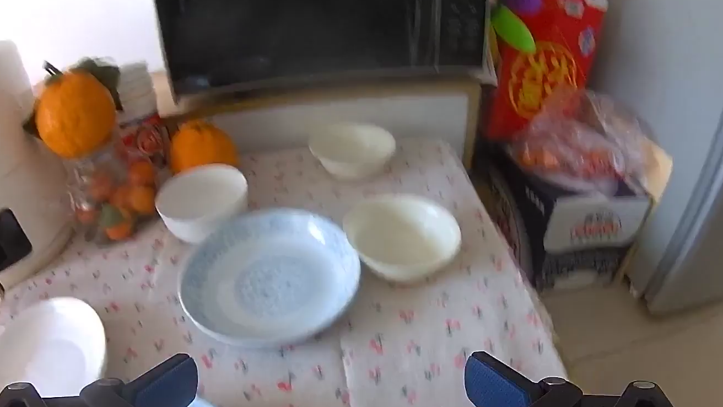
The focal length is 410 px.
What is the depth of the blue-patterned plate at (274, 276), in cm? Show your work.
Actual size ≈ 18.1 cm
Edges: (178, 291), (360, 265)
Apparent size = √((360 − 178)² + (291 − 265)²) = 184 px
Distance from the camera = focal length × actual size ÷ apparent size = 410 × 18.1 ÷ 184 = 40.3 cm
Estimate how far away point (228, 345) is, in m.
0.363
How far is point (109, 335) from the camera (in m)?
0.374
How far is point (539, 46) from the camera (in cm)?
64.0
